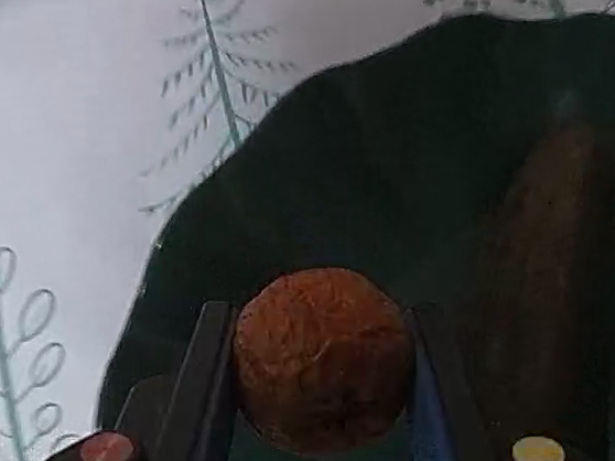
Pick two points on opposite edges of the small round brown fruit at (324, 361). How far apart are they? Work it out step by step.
Physical size ≈ 3.0 cm
Edge pixels: (306, 270), (342, 450)
Size in the image = √((342 − 306)² + (450 − 270)²) = 184 px
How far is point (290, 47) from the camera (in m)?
0.206
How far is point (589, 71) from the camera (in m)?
0.182
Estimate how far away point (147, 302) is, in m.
0.152
